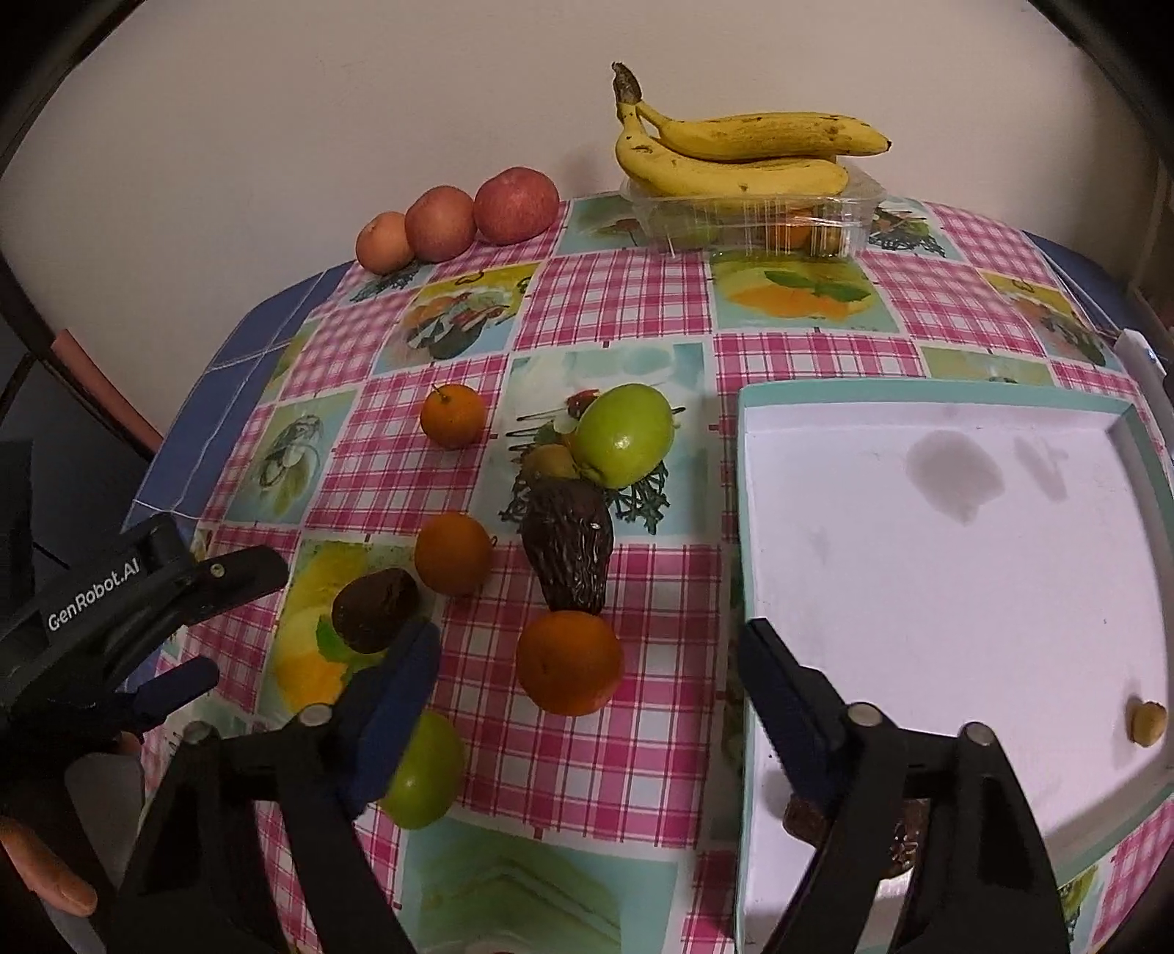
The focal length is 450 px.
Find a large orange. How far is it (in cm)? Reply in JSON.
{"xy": [569, 661], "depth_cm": 14.2}
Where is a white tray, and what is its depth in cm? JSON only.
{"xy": [954, 558], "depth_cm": 14.4}
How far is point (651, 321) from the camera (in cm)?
24.7
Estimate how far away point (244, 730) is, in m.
0.184
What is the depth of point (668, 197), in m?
0.233
